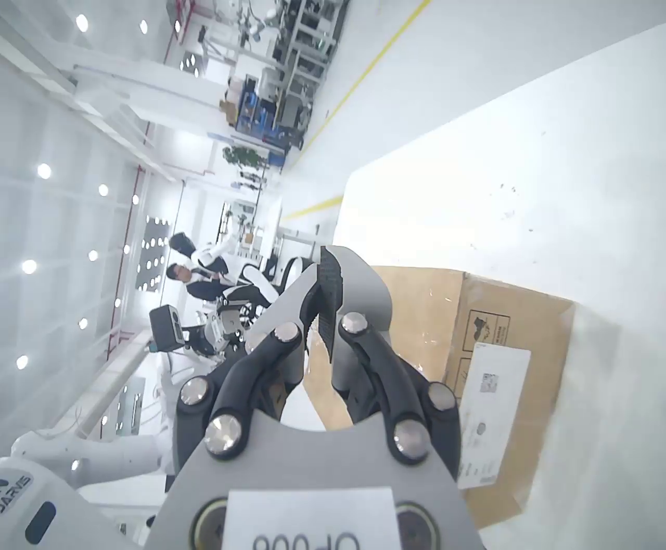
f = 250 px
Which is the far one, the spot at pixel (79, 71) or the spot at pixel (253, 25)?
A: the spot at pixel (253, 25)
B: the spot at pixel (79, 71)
A

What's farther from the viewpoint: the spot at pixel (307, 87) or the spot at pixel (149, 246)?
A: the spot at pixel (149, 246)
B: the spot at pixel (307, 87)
A

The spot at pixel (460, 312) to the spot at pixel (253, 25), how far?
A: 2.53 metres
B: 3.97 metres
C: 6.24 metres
C

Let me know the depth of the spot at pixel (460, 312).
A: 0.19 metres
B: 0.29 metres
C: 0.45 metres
A

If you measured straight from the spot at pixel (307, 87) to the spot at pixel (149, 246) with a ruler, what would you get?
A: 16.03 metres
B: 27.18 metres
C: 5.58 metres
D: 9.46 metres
C

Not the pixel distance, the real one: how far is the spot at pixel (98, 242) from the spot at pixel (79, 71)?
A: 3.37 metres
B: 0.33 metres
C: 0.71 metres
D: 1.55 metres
A

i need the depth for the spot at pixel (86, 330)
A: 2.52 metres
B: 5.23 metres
B

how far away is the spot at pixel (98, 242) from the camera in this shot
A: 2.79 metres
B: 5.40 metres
B

